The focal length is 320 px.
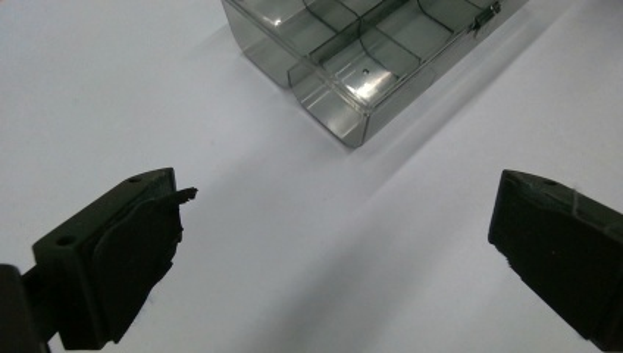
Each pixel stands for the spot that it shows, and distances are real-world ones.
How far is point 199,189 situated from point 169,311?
2.65 inches

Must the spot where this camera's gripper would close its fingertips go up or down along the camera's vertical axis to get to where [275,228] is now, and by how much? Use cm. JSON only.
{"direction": "down", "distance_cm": 2.3}

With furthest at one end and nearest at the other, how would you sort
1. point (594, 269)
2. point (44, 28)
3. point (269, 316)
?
point (44, 28) → point (269, 316) → point (594, 269)

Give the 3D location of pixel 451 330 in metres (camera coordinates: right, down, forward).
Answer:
(0.069, 0.075, 0.154)

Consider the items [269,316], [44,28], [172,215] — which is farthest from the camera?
[44,28]

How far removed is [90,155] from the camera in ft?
0.655

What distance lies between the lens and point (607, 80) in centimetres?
20.7

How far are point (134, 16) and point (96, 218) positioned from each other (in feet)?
0.801

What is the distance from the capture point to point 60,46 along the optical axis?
23.7 cm

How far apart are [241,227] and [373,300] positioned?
0.081m

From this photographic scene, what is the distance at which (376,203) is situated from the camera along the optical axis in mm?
181

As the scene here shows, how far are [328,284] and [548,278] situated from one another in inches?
4.21

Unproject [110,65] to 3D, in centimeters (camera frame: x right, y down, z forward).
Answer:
(-14.4, -8.0, 22.8)

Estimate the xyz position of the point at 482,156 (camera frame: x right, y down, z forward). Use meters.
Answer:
(0.103, -0.012, 0.189)

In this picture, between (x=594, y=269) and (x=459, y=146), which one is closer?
(x=594, y=269)

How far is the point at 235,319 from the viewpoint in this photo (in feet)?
0.524

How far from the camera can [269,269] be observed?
0.169 meters

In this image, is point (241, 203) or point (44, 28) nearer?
point (241, 203)

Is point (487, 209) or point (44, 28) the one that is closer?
point (487, 209)

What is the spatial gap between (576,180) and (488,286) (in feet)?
0.278

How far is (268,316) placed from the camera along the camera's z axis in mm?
160

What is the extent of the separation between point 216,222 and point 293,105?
8.9 centimetres

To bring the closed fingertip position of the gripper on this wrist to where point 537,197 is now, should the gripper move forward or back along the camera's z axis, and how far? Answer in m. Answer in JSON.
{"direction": "back", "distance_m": 0.037}

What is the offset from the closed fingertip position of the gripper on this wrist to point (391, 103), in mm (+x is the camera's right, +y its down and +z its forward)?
(31, -44, 51)

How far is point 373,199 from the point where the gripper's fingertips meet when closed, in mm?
74

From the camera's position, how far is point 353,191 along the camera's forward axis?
184 mm

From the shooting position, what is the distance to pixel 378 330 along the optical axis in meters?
0.155
